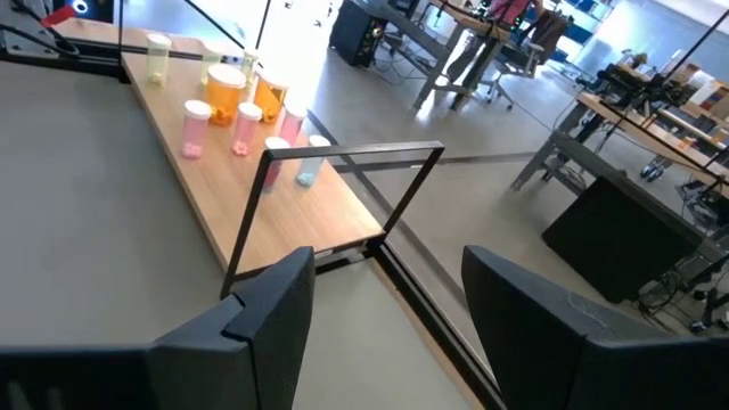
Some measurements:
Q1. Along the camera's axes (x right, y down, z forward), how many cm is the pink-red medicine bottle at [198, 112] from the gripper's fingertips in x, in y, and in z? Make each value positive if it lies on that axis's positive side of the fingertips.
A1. (-17.9, -11.2, 27.1)

